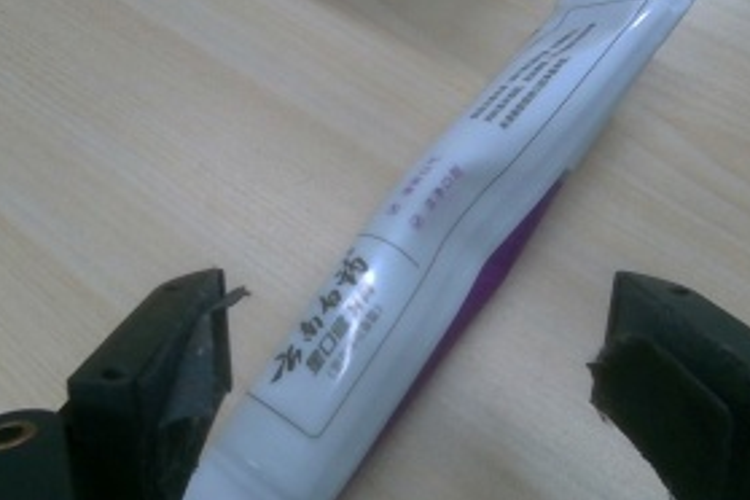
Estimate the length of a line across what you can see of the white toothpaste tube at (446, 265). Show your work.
True size ~ 3.3 cm
Opposite edges: (377, 214), (485, 294)
Size in pixels = sqrt((485 - 377)**2 + (294 - 214)**2) = 134 px
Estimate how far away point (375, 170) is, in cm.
17.3
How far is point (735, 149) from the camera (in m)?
0.171
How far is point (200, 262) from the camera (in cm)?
16.3
